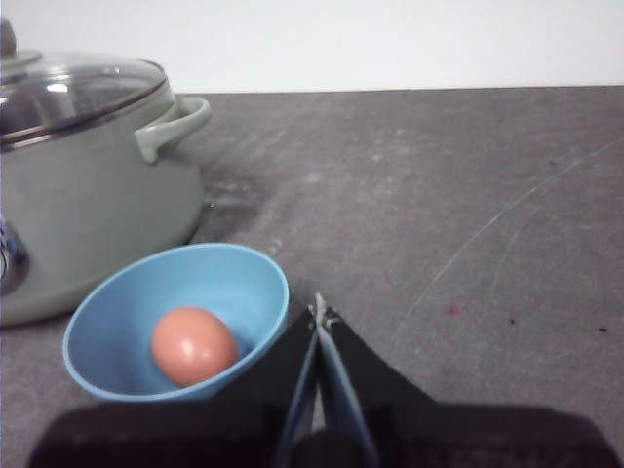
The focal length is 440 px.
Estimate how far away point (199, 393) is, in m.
0.20
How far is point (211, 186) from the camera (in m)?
0.50
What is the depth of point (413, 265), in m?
0.34
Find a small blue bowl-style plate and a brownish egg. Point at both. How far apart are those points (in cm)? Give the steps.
Small blue bowl-style plate: pixel (136, 301), depth ≈ 28.0 cm
Brownish egg: pixel (193, 345), depth ≈ 24.8 cm
Difference across the image ≈ 4.9 cm
Depth difference = 28.0 − 24.8 = 3.2 cm
Straight-line distance = √(difference across the image² + depth difference²) = √(4.9² + 3.2²) = 5.9 cm
